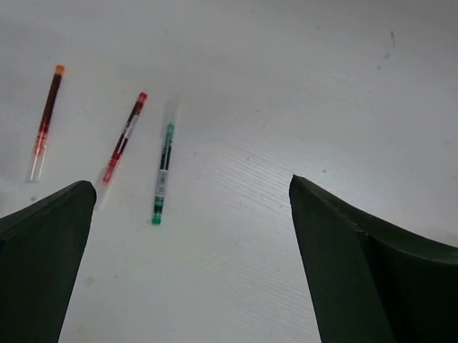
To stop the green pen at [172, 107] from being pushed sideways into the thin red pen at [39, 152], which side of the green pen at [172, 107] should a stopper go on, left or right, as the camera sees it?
Left.
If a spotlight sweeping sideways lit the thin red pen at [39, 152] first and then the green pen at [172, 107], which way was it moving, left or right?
Right.
